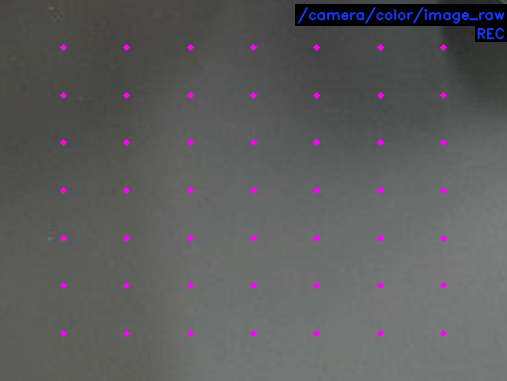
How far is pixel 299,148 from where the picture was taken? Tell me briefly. Looks like 32.5cm.
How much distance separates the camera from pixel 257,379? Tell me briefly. About 33.0cm from the camera.
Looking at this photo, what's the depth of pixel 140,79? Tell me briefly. Roughly 32.6cm.
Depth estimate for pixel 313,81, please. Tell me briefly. Around 32.4cm.
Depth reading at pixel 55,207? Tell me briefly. Around 33.0cm.
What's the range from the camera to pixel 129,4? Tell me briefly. 32.5cm from the camera.
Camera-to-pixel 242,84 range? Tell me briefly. It's roughly 32.5cm from the lens.
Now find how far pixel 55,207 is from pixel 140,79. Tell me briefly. roughly 5.9cm
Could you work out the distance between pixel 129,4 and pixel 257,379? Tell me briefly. My estimate is 15.3cm.
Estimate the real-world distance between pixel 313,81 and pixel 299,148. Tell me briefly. The distance is about 2.7cm.
